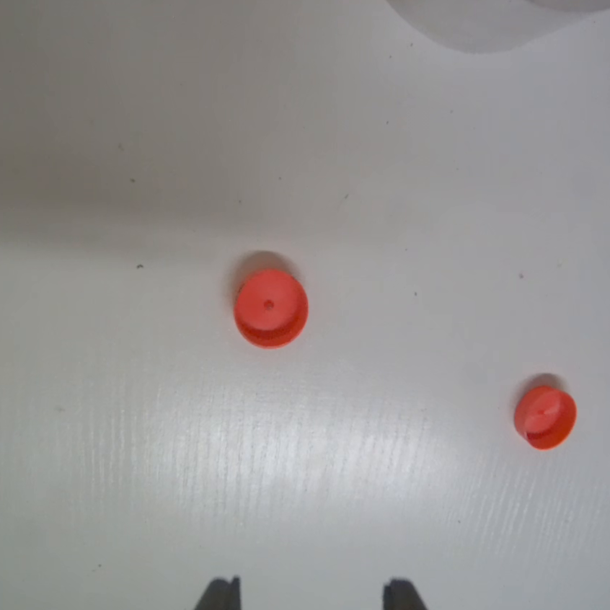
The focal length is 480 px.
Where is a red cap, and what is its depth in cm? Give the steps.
Pixel: (270, 308)
Edges: (271, 268), (271, 348)
Span in the image = 348 - 268 = 80 px
Real span ≈ 2.7 cm
Depth = focal length × real span / span in the image = 480 × 2.7 / 80 = 16.2 cm
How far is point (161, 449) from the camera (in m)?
0.18
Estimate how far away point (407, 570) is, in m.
0.22
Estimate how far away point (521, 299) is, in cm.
20.0
